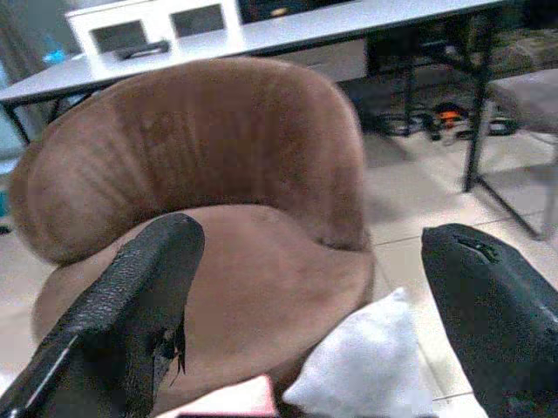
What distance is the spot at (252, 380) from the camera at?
Roughly 21.4 in from the viewpoint.
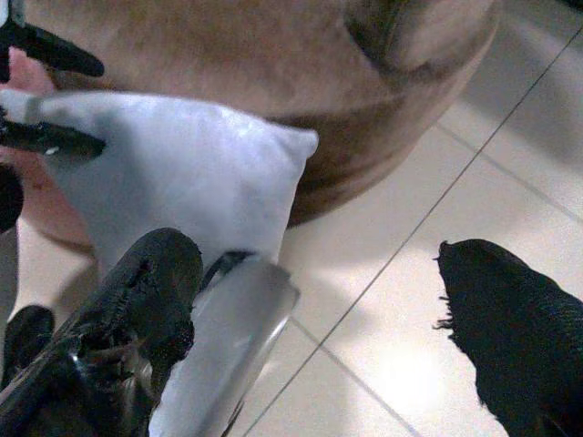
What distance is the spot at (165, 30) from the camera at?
Roughly 14.1 in from the viewpoint.
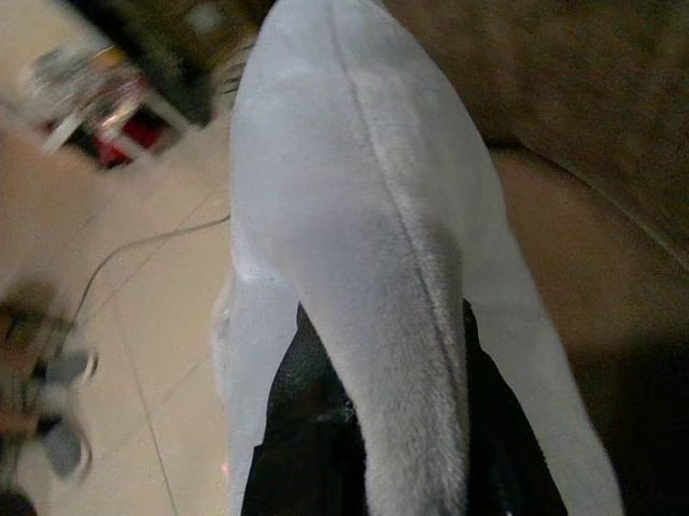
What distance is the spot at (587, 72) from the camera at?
Roughly 14.8 in from the viewpoint.
